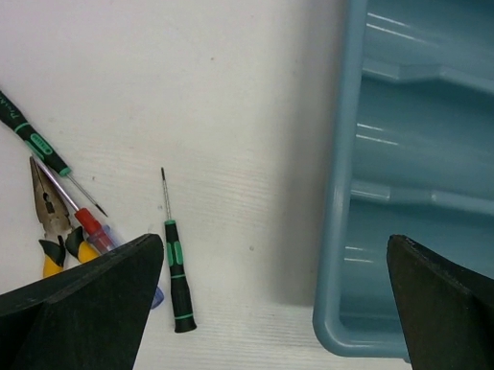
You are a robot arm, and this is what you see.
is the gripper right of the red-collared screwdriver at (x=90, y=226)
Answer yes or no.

yes

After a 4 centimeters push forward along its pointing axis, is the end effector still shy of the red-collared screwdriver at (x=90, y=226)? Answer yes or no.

yes

